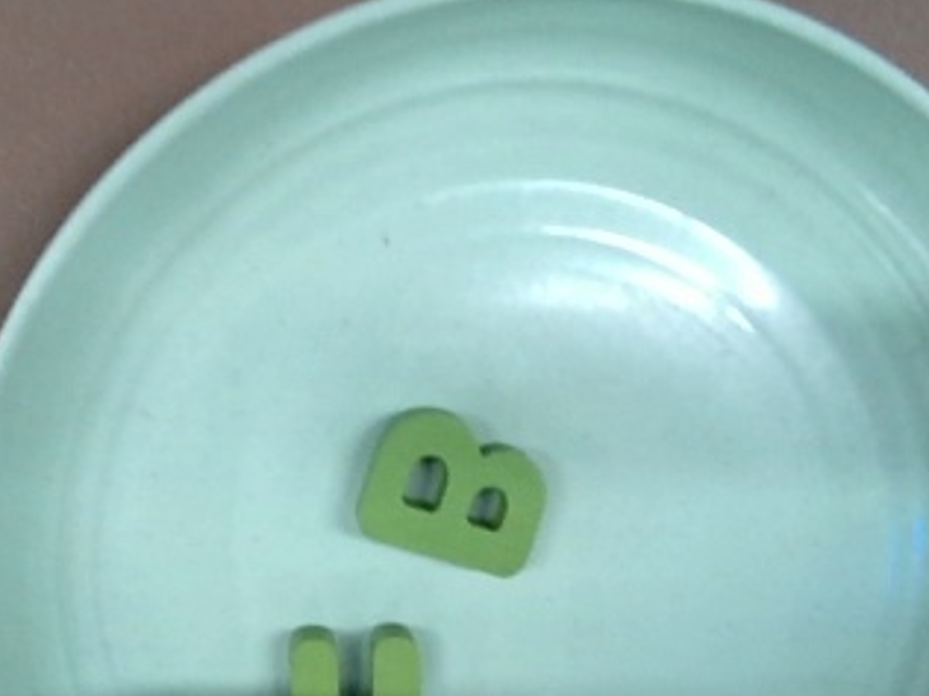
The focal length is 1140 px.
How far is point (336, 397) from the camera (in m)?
0.201
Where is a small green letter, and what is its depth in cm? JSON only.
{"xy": [448, 497], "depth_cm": 19.6}
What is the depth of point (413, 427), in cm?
19.6
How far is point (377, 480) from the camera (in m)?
0.196
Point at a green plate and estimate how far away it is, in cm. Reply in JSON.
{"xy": [624, 218], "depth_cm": 19.8}
